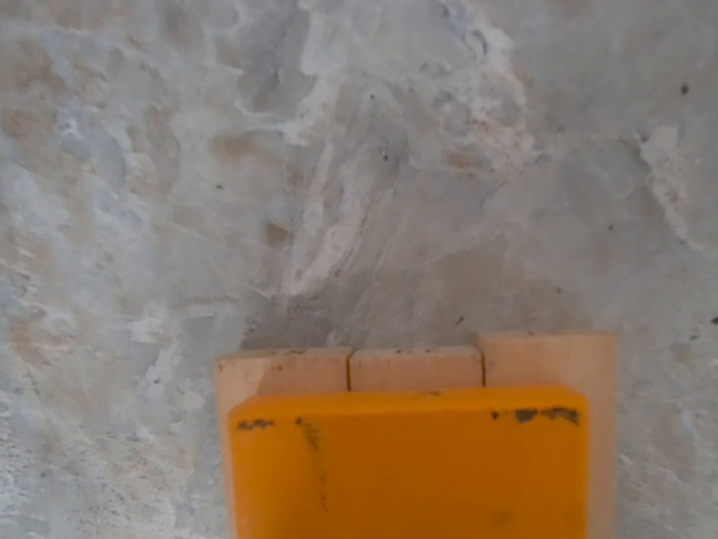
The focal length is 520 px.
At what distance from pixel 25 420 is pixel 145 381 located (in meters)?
0.027

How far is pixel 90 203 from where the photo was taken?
116 mm

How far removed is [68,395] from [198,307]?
0.033 metres

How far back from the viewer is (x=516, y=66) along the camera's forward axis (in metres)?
0.107

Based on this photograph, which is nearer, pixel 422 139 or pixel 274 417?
pixel 274 417

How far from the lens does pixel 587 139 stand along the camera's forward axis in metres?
0.105

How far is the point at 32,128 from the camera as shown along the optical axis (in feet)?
0.387

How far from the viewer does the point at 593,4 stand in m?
0.106

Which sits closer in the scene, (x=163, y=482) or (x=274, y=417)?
(x=274, y=417)

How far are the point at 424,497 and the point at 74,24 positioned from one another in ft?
0.349

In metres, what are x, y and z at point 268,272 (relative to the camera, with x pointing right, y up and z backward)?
(-0.018, -0.002, -0.112)

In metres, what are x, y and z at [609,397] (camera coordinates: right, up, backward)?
(0.046, -0.022, -0.089)

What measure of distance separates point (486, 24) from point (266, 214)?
0.055 metres

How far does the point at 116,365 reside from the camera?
0.378ft

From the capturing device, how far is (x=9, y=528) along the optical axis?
0.117m

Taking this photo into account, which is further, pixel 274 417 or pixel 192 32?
pixel 192 32

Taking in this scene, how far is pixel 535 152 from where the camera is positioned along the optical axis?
0.349ft

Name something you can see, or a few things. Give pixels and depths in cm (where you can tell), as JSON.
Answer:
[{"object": "orange block", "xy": [408, 486], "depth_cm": 7.9}, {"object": "tan oblongs", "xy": [415, 369]}]
